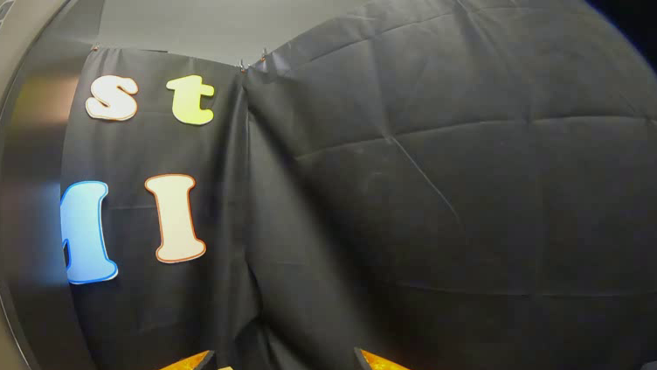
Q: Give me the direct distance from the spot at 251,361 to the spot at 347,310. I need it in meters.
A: 0.480 m
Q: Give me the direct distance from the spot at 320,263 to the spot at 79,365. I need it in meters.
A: 0.677 m
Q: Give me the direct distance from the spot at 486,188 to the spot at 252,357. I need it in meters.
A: 0.957 m
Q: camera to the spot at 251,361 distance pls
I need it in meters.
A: 0.785 m
